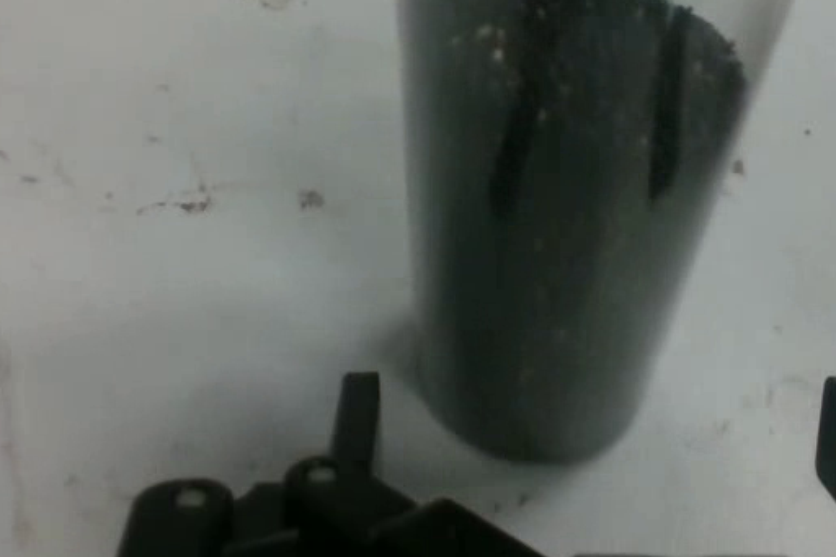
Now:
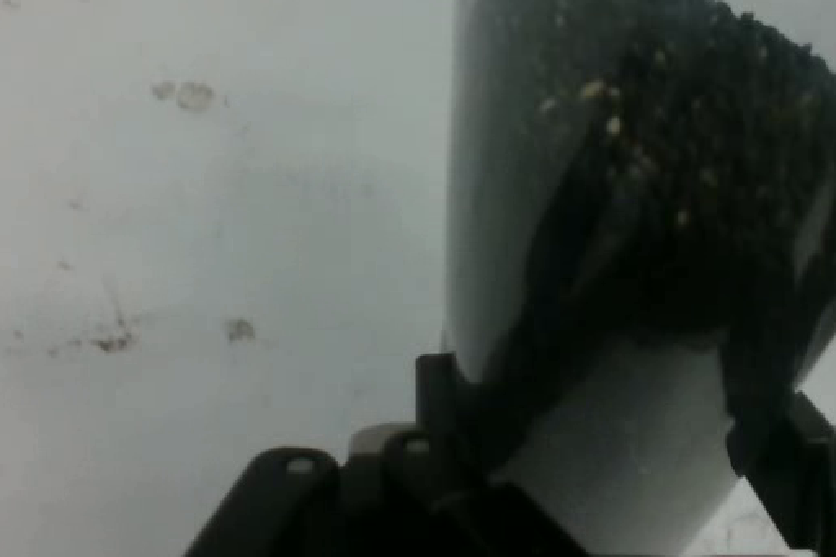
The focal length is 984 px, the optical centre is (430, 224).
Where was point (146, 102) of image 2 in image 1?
[231, 1]
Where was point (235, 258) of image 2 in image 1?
[308, 138]
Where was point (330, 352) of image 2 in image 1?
[392, 221]
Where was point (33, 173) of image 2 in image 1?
[127, 60]
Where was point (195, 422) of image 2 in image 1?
[266, 275]
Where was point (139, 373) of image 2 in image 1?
[217, 232]
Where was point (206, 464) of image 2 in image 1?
[275, 311]
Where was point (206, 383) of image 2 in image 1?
[277, 243]
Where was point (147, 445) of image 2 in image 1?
[223, 292]
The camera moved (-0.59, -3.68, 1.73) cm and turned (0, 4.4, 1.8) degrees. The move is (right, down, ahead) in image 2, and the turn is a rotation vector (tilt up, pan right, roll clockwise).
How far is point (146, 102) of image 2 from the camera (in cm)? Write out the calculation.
In image 1: (231, 1)
Lens distortion: small
Corrected for the turn = (231, 1) rotated by (0, -4.4, -1.8) degrees = (144, 4)
Parallax in y = 4 − 102 = -98 px
Pixels from centre = 4 − 224 = -220 px
Depth = (focal length × move down − pixels from centre × move ahead) / parallax = (984 × (-3.68) − (-220) × 1.73) / (-98) = (-3621.12 − (-380.6)) / (-98) = -3240.52 / (-98) = 33.1 cm
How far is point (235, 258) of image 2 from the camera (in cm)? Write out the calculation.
In image 1: (308, 138)
Lens distortion: small
Corrected for the turn = (308, 138) rotated by (0, -4.4, -1.8) degrees = (228, 142)
Parallax in y = 142 − 258 = -116 px
Pixels from centre = 142 − 224 = -82 px
Depth = (focal length × move down − pixels from centre × move ahead) / parallax = (984 × (-3.68) − (-82) × 1.73) / (-116) = (-3621.12 − (-141.86)) / (-116) = -3479.26 / (-116) = 30.0 cm
